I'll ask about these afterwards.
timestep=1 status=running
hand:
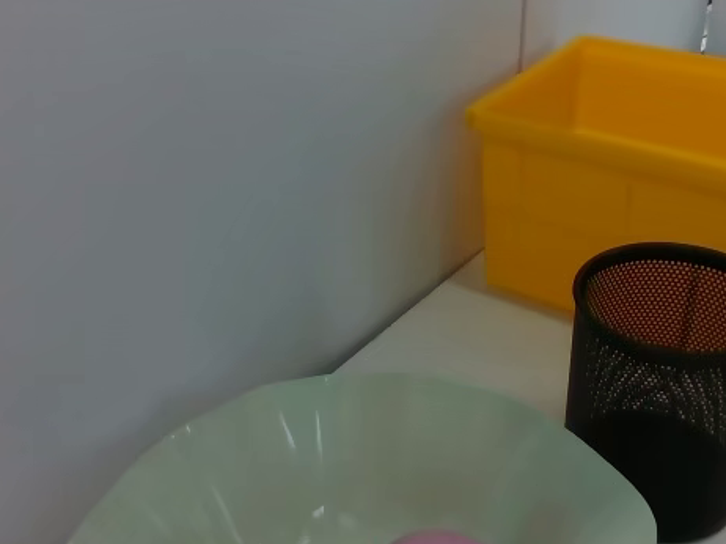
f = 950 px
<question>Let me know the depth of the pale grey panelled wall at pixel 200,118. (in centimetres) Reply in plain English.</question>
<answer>Roughly 39.1 cm.</answer>
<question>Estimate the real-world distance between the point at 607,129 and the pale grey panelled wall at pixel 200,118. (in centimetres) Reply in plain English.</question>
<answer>Approximately 31.5 cm.</answer>
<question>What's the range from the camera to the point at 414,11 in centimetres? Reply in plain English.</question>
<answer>48.1 cm from the camera.</answer>
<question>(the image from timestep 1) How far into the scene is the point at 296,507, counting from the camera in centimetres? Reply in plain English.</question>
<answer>Roughly 41.5 cm.</answer>
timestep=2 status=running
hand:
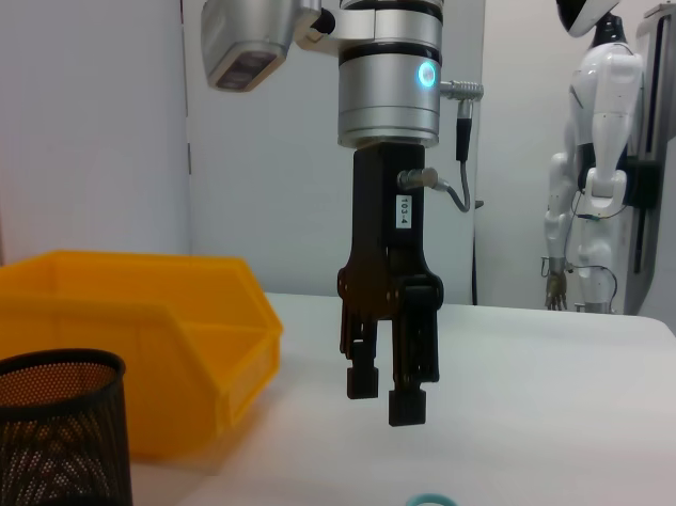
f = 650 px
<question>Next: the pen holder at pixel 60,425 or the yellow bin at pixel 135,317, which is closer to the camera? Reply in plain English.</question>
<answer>The pen holder sits closer.</answer>
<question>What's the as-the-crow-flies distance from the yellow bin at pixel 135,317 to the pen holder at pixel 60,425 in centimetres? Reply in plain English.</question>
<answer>Straight line: 11.8 cm.</answer>
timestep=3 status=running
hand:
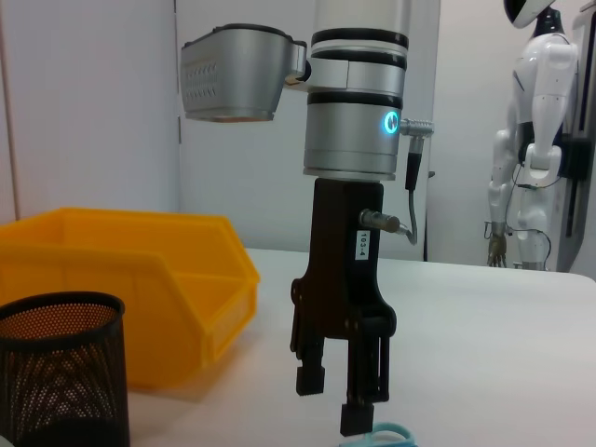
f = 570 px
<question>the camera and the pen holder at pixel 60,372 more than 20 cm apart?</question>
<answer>yes</answer>
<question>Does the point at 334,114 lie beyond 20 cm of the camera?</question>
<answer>yes</answer>
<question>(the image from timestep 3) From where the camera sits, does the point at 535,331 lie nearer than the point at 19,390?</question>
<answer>no</answer>
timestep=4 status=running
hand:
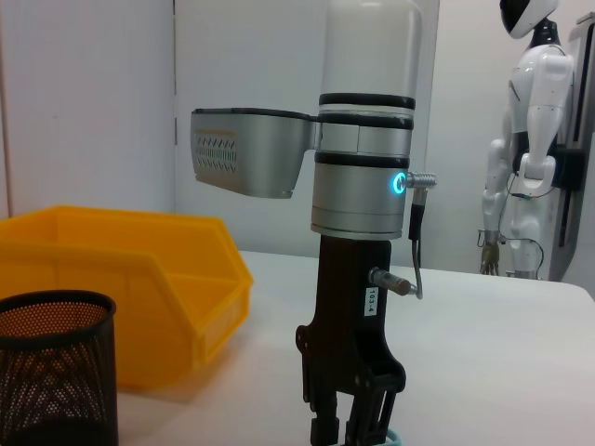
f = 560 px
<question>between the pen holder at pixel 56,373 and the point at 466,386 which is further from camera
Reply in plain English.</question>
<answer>The point at 466,386 is the more distant one.</answer>
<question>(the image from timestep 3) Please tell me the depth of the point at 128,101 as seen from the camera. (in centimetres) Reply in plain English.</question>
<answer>I'd estimate 75.2 cm.</answer>
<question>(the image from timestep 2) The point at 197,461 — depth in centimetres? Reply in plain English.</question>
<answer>Approximately 46.0 cm.</answer>
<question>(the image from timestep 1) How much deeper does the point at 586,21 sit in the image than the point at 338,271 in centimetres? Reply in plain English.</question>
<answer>The point at 586,21 is farther by 14.5 cm.</answer>
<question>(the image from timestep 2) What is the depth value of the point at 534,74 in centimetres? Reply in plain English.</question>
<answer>The point at 534,74 sits about 254.0 cm away.</answer>
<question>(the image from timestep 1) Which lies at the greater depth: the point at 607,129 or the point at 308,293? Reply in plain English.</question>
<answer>Looks like the point at 607,129.</answer>
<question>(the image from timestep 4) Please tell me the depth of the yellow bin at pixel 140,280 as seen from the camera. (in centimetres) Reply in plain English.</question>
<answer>Somewhere near 43.0 cm.</answer>
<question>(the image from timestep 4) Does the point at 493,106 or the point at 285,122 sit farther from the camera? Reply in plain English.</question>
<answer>My answer is the point at 493,106.</answer>
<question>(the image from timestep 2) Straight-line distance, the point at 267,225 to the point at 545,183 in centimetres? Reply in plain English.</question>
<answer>roughly 194.7 cm</answer>
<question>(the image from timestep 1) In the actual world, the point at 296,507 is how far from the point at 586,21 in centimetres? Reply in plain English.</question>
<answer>40.2 cm or so.</answer>
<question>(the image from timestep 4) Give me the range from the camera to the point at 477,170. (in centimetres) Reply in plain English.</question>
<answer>Roughly 260.2 cm from the viewpoint.</answer>
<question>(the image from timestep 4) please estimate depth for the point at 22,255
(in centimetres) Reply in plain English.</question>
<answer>Close to 45.1 cm.</answer>
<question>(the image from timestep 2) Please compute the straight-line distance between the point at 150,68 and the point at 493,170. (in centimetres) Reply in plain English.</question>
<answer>Best guess: 204.8 cm.</answer>
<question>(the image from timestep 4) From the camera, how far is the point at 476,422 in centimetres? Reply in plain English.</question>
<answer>The point at 476,422 sits about 43.3 cm away.</answer>
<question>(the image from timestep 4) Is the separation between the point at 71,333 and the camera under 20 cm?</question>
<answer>no</answer>
